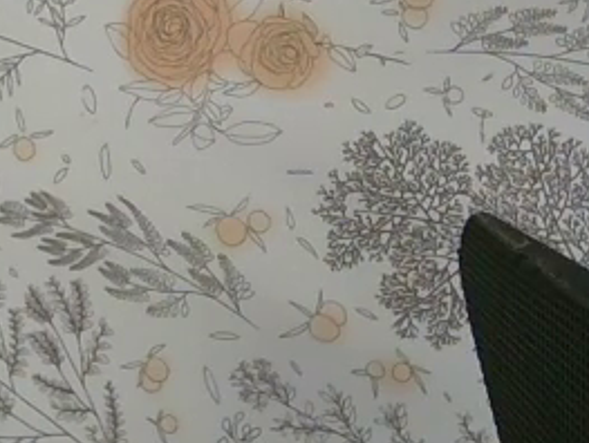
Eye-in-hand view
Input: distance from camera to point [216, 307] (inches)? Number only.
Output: 12.9
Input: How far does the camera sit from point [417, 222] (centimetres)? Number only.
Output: 31.0
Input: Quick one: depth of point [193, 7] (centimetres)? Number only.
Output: 31.9
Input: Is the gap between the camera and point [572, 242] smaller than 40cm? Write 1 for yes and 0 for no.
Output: 1
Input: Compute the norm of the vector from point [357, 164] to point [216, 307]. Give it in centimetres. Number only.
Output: 7.4
